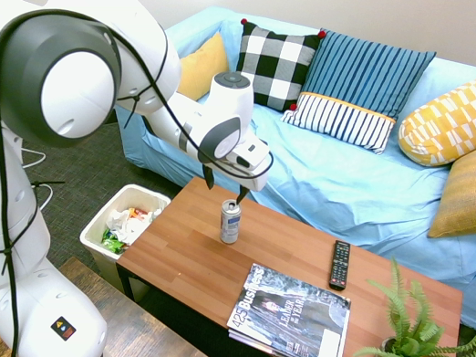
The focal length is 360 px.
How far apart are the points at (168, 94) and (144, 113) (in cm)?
4.4
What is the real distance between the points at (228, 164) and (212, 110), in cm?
19.9
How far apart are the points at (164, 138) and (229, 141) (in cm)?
12.7
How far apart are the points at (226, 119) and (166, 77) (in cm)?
23.2
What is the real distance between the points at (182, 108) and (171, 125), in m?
0.037
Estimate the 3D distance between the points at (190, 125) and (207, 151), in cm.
5.5
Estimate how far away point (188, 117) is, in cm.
65.8
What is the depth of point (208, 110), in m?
0.650
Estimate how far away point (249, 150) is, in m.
0.756
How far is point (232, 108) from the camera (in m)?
0.659
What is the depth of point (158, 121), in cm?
68.7
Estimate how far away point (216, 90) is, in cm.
65.4
